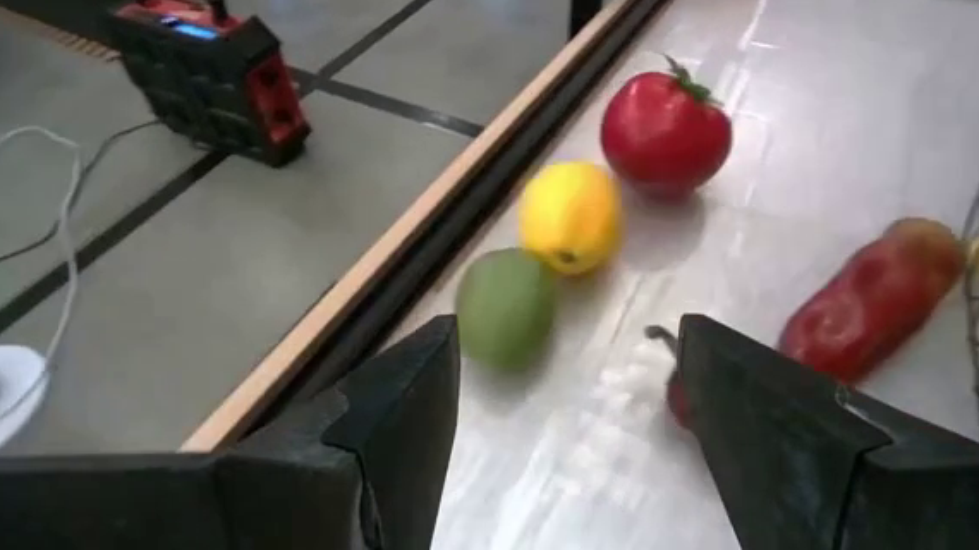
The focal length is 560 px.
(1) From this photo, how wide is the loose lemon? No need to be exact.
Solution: 5 cm
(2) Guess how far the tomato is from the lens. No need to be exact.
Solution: 28 cm
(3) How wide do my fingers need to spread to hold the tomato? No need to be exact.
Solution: 7 cm
